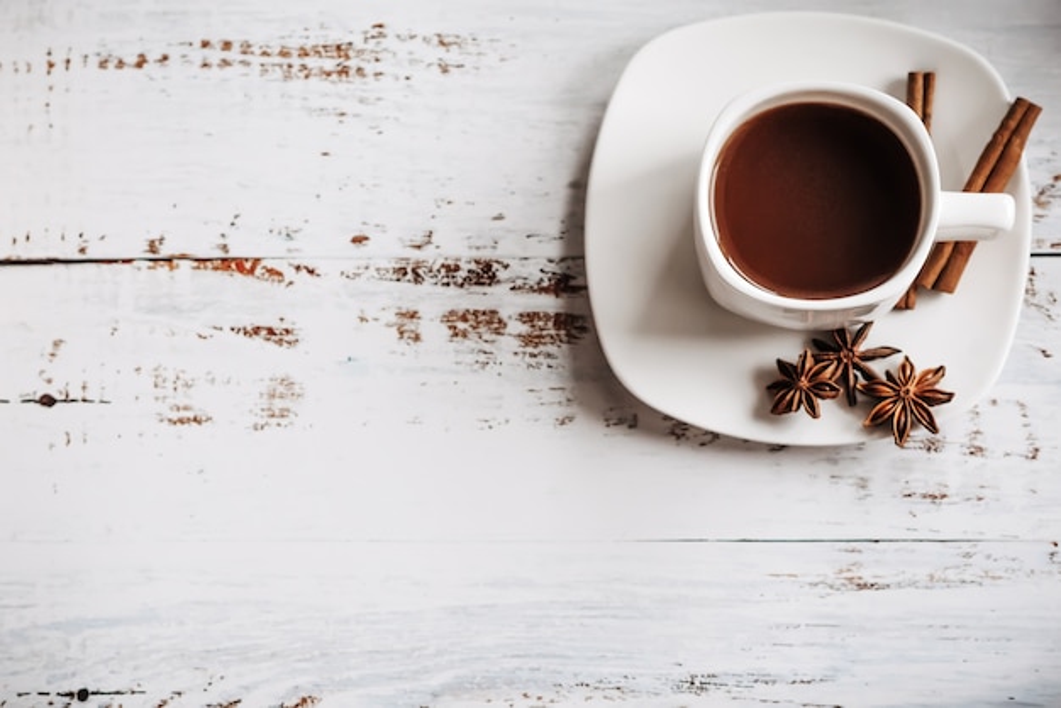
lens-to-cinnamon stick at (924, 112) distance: 56.8cm
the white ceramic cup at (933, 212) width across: 7.8cm
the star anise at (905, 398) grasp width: 3.3cm
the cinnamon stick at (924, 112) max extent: 8.3cm
